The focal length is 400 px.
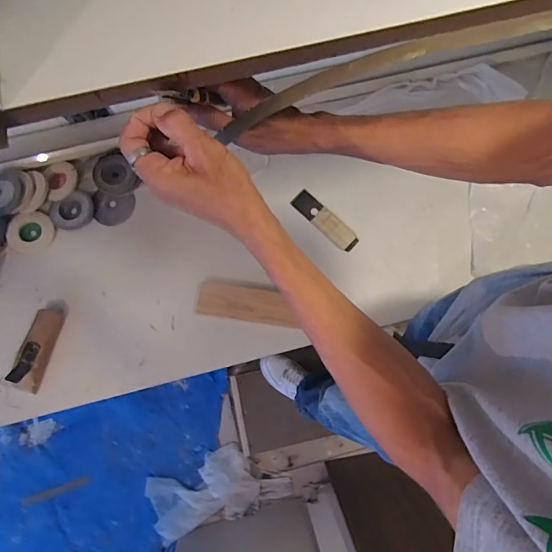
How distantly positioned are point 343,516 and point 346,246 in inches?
41.68

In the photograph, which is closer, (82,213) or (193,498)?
(82,213)

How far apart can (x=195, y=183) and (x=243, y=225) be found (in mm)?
49

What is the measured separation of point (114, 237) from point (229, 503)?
1214 millimetres

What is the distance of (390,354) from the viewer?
0.346 metres

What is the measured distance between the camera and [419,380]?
1.137 ft

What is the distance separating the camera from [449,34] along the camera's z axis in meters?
0.331

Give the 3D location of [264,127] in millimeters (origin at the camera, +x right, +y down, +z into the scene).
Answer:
(-11, -148, 402)

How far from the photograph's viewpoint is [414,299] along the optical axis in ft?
2.903

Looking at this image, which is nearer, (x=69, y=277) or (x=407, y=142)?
(x=407, y=142)

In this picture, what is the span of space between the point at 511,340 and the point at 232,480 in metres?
1.495

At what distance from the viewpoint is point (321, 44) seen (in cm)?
30.8

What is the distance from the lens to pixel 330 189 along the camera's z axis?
0.958 metres

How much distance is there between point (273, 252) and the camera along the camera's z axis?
326 millimetres

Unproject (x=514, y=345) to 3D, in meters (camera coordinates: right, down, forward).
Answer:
(0.196, 0.057, 0.332)

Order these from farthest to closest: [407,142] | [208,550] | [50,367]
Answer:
[208,550], [50,367], [407,142]

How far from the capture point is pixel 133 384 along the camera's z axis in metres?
0.865

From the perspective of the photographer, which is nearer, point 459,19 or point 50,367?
point 459,19

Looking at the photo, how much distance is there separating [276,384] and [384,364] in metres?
1.006

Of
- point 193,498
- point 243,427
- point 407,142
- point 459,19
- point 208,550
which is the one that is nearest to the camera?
point 459,19

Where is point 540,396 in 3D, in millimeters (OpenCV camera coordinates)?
(185, 84, 283)

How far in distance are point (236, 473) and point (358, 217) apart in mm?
1187

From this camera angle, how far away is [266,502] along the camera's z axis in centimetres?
163.7
